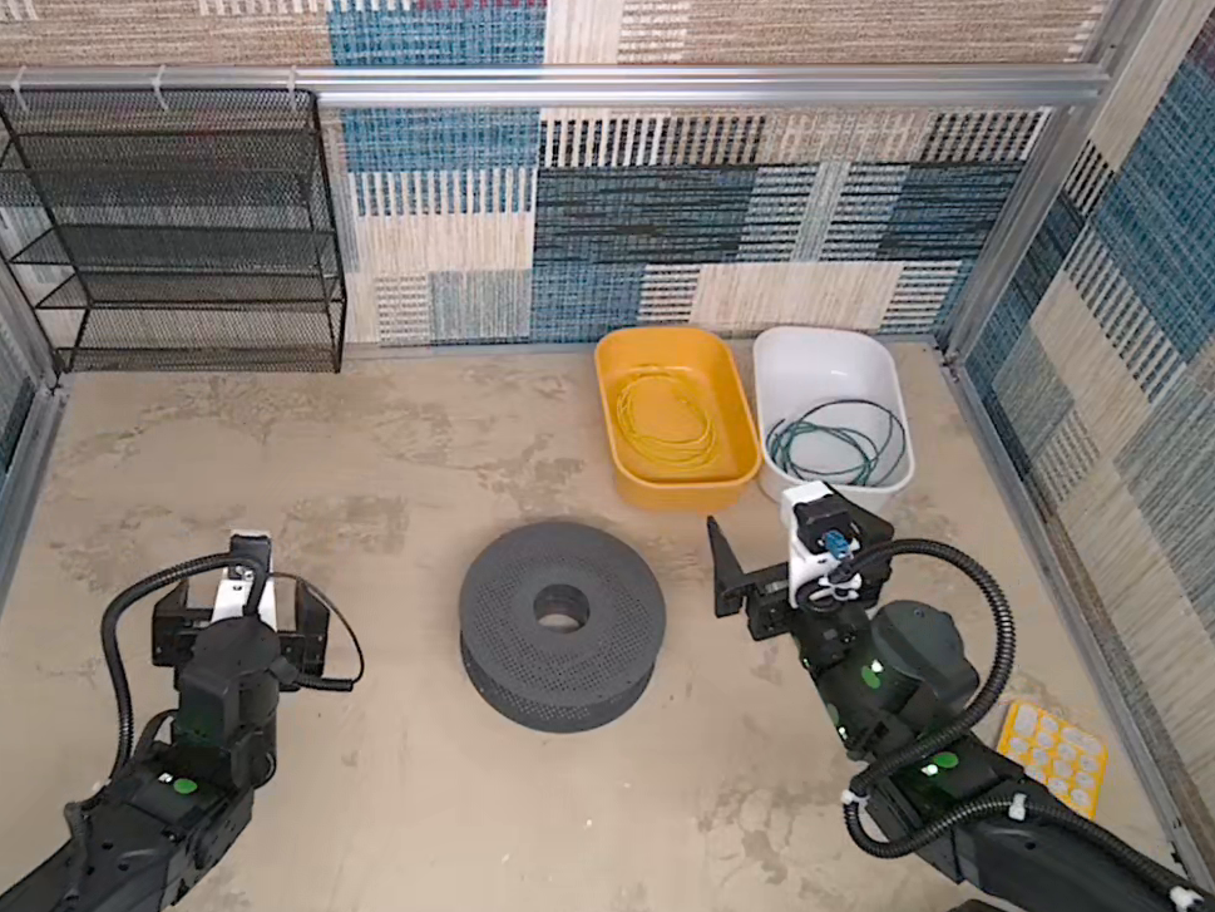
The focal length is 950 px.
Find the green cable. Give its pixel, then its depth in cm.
(838, 442), 113.6 cm
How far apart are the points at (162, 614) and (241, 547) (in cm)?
9.3
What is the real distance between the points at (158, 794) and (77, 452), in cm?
61.8
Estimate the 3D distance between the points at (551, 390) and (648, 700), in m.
0.42
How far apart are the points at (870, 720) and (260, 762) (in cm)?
42.2
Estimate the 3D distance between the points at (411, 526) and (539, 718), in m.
0.27
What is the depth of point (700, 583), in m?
1.01
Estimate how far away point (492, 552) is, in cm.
96.7
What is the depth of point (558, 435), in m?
1.15
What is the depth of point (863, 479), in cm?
110.7
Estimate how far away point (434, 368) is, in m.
1.24
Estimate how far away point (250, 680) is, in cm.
63.0
